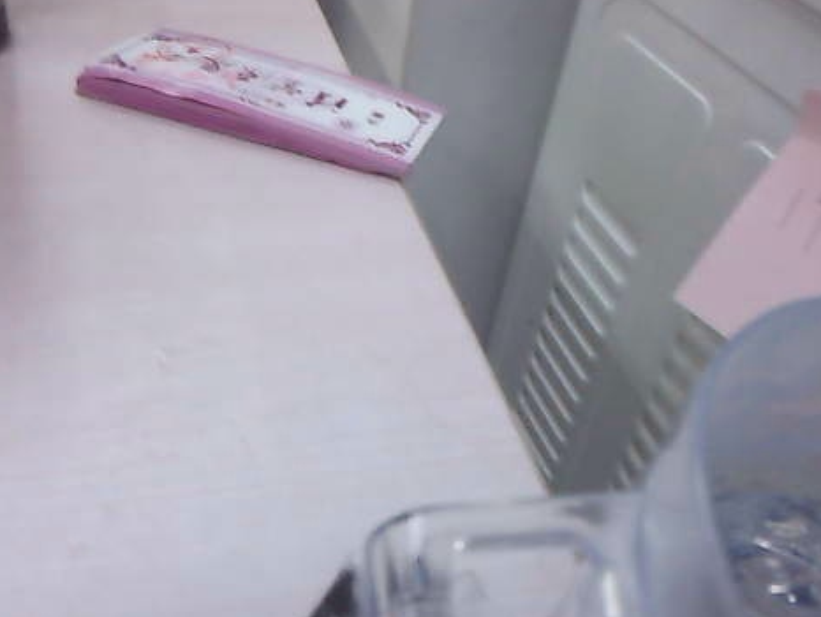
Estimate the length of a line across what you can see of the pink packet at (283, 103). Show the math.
Real size ≈ 13.0 cm
Endpoints: (105, 55), (426, 142)
Size in pixels = sqrt((426 - 105)^2 + (142 - 55)^2) = 333 px
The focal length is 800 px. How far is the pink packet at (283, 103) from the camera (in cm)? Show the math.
Distance from the camera = focal length * real size / size in pixels = 800 * 13.0 / 333 = 31.2 cm
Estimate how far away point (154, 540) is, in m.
0.167
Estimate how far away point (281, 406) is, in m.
0.201
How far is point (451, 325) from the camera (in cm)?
23.6
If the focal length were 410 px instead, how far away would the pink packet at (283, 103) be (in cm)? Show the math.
Distance from the camera = focal length * real size / size in pixels = 410 * 13.0 / 333 = 16.0 cm
